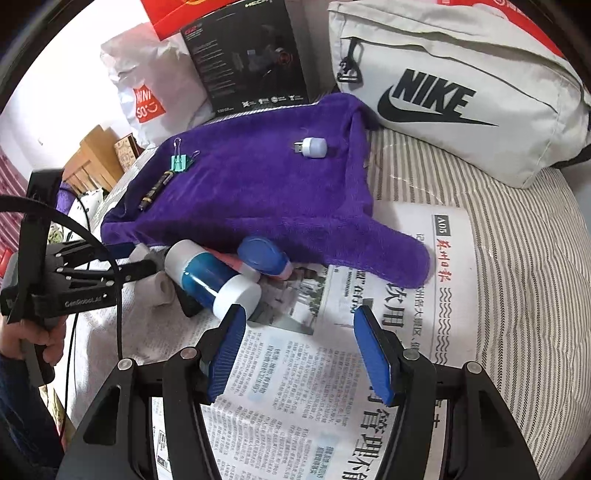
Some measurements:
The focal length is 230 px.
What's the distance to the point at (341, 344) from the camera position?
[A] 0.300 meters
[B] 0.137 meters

B

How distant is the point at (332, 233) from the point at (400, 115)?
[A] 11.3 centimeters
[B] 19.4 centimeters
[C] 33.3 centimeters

B

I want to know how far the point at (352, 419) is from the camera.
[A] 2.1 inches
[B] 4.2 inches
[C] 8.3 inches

B

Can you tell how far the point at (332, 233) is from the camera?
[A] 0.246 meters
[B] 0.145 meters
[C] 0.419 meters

B

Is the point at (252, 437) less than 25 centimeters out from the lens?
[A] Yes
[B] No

A

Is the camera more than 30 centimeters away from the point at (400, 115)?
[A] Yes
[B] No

B

